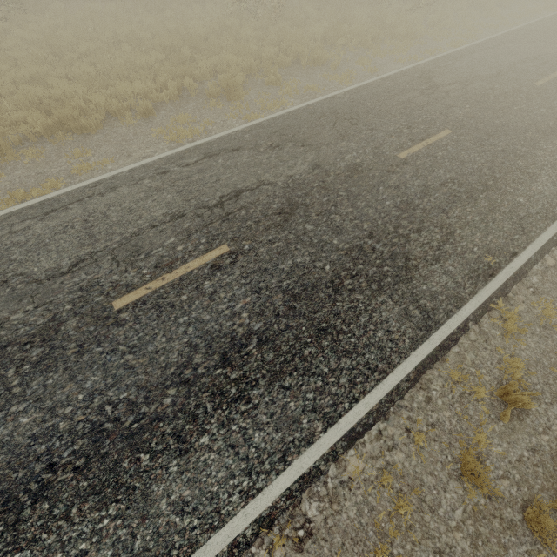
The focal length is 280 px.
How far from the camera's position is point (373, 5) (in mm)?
14555

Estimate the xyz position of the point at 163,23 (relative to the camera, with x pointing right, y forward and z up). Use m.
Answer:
(-4.78, 11.54, 10.58)

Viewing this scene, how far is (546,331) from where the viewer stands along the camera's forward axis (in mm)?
5043

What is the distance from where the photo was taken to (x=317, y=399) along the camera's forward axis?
4.12 metres

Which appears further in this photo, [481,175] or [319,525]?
[481,175]

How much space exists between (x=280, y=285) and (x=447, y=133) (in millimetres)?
7006

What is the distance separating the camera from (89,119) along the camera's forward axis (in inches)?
301

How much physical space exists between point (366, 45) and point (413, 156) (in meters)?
7.94

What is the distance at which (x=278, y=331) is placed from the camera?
4.60 meters

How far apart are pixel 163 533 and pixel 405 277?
524 centimetres

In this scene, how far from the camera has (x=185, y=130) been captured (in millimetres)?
7801

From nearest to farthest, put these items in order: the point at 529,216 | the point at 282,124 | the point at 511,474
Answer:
the point at 511,474
the point at 529,216
the point at 282,124

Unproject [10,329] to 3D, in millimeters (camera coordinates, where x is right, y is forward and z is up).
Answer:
(-4253, 4426, -809)

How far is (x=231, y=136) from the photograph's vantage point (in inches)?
303

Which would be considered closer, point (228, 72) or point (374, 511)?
point (374, 511)

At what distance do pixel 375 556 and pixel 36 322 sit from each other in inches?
230

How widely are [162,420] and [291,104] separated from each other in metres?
9.26

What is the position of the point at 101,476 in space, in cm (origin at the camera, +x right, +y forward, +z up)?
(-223, 350, -249)

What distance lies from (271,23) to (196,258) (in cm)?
1318

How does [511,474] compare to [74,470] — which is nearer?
[74,470]

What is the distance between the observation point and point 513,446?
4047mm

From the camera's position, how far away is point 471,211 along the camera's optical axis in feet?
20.7

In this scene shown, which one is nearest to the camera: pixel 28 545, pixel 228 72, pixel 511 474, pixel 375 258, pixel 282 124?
pixel 28 545
